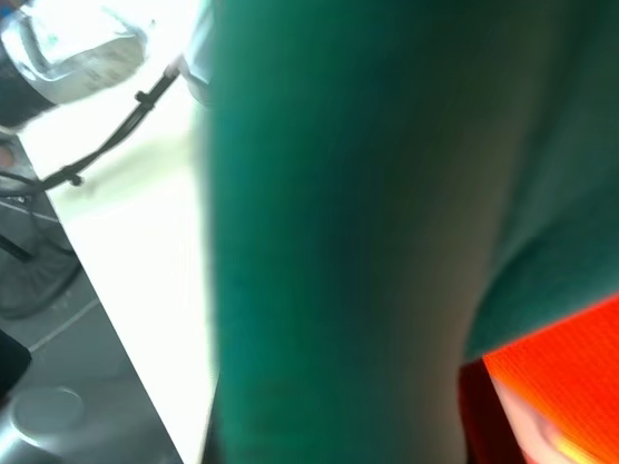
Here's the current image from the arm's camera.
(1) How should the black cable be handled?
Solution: Move it gently and avoid pulling or snagging it.
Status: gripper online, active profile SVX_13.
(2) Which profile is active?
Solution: SVX_13.
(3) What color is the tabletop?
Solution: White.
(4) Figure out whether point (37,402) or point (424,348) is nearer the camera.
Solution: point (424,348)
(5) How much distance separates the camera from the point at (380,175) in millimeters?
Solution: 65
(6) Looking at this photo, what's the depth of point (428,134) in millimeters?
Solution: 65
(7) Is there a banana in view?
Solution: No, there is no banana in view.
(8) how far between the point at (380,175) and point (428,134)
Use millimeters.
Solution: 10
